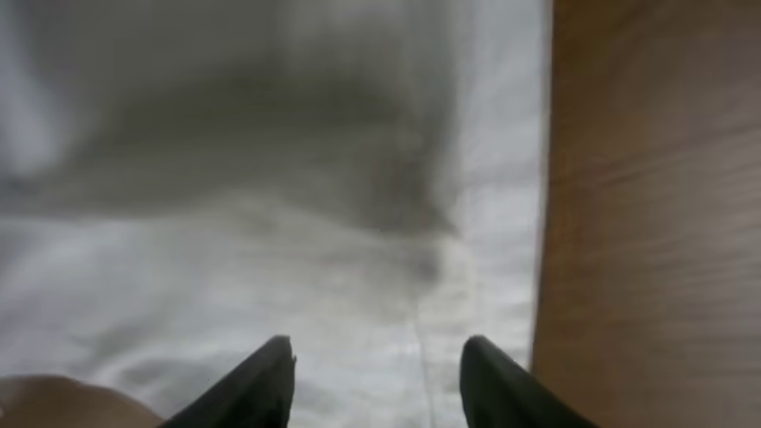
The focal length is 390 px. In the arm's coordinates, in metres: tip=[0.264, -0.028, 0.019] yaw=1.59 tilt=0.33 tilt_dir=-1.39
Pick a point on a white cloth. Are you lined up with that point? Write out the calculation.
White cloth: at (270, 153)
Going straight down, the gripper lands at: (409, 279)
Error right in the picture ≈ -0.046 m
Error up in the picture ≈ 0.036 m
Picture right, in the arm's axes = (cos(yaw), sin(yaw)) = (cos(1.59), sin(1.59)) = (-0.019, 1.000)
Picture up, in the arm's axes = (-sin(yaw), cos(yaw)) = (-1.000, -0.019)
Move = error right × picture right + error up × picture up = -0.046 × (-0.019, 1.000) + 0.036 × (-1.000, -0.019) = (-0.035, -0.047) m
Goal = tip + move = (0.264, -0.028) + (-0.035, -0.047) = (0.229, -0.075) m
Distance to move = √((-0.035)² + (-0.047)²) = 0.059 m
Lined up (within 0.02 m)? 0.059 ≥ 0.02, so no
